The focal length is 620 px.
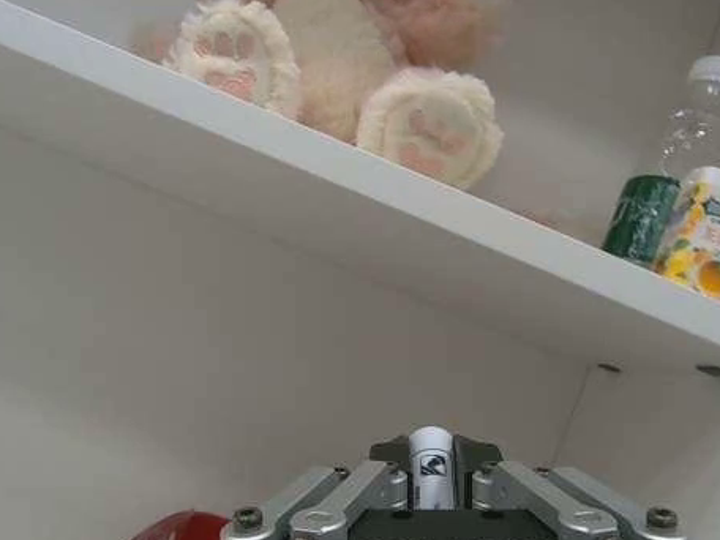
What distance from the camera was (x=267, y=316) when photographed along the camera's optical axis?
1.603 ft

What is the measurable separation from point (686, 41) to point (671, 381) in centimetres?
32.9

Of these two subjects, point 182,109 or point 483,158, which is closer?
point 182,109

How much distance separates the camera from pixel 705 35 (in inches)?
20.53

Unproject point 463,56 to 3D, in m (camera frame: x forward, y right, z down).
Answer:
(0.411, 0.068, -0.140)

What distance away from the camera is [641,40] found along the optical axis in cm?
52.1

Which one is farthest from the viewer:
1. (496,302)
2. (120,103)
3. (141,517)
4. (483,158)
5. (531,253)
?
(141,517)

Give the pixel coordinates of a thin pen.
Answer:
[428,453]

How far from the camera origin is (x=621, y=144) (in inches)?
20.05

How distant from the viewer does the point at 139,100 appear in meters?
0.26

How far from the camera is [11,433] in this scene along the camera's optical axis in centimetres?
47.9

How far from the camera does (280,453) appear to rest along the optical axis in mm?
474

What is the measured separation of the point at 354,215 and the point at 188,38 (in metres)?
0.12

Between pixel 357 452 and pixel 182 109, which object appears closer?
pixel 182 109

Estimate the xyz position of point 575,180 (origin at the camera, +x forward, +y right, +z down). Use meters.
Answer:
(0.505, 0.178, -0.074)

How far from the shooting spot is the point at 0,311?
49.3cm

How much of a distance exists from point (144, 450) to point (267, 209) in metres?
0.23

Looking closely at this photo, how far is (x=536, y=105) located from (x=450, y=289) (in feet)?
0.71
